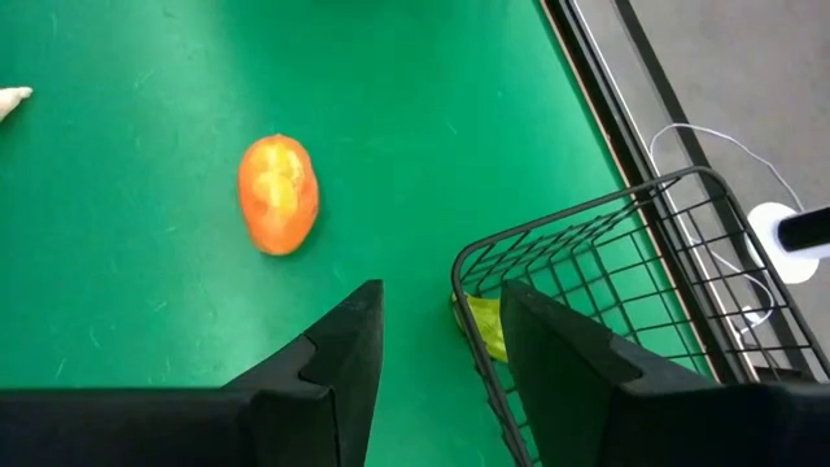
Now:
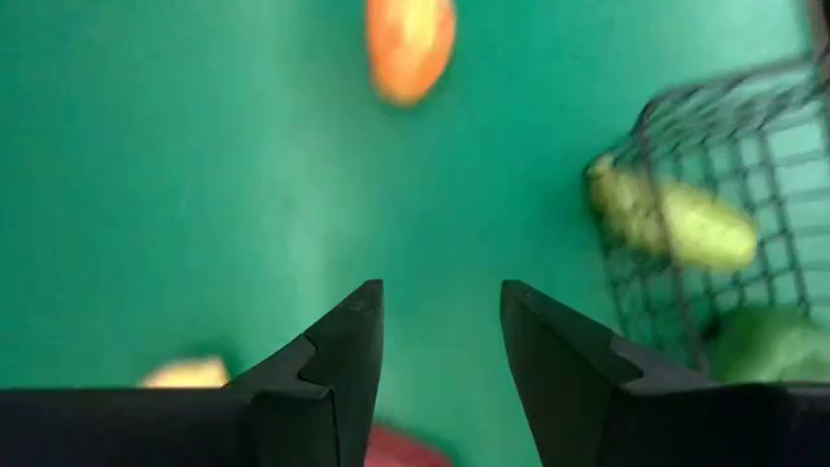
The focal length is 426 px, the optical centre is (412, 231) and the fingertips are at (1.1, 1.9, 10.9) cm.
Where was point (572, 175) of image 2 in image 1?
[440, 301]
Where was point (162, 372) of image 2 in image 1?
out of view
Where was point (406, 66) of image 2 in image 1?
[275, 226]
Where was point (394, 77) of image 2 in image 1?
[267, 232]
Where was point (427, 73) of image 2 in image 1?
[296, 229]
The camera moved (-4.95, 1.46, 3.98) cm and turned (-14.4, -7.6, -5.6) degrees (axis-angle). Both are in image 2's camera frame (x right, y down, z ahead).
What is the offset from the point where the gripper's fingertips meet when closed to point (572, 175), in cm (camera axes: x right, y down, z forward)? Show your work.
In image 1: (440, 301)
Lens distortion: small
Corrected for the turn = (440, 301) rotated by (14.4, 7.6, 5.6) degrees = (495, 199)
Shift in x = 495 - 572 = -77 px
Pixels from centre = 495 - 412 = 83 px
Depth = (focal length · move right - pixels from centre · move ahead) / shift = (426 · (-4.95) - 83 · 3.98) / (-77) = (-2108.7 - 330.34) / (-77) = -2439.04 / (-77) = 31.7 cm
Right of the camera = (x - centre x) · depth / focal length = (572 - 412) · 31.7 / 426 = 11.9 cm
Down from the camera = (y - centre y) · depth / focal length = (175 - 231) · 31.7 / 426 = -4.2 cm
From the fingertips = (right, down, depth) - fingertips = (11.9, -4.2, 31.7) - (1.1, 1.9, 10.9) = (10.8, -6.1, 20.8) cm
Would the fingertips close on that exact spot? no
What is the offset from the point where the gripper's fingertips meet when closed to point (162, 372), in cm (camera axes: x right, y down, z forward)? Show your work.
In image 1: out of view, so can't triangulate
Depth by eye ≈ 27.9 cm
Right of the camera ≈ -16.6 cm
Down from the camera ≈ 9.4 cm
From the fingertips = (right, down, depth) - fingertips = (-16.6, 9.4, 27.9) - (1.1, 1.9, 10.9) = (-17.7, 7.5, 17.0) cm
Would the fingertips close on that exact spot? no
